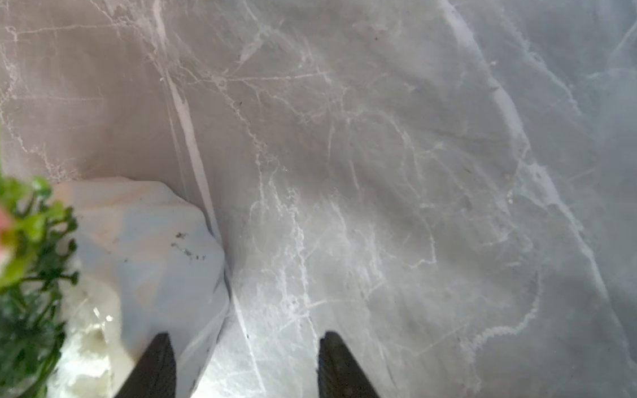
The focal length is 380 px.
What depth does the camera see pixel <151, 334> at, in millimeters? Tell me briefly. Measured from the camera, pixel <151, 334> is 111 millimeters away.
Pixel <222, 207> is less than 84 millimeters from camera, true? No.
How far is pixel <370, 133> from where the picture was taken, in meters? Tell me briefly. In camera coordinates, pixel <370, 133> has a depth of 0.166 meters.
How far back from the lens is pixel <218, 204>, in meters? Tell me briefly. From the lens, pixel <218, 204> is about 0.166 meters away.
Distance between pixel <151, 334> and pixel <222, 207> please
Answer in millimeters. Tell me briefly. The direct distance between pixel <151, 334> and pixel <222, 207> works out to 65 millimeters.
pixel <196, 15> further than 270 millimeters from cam No.
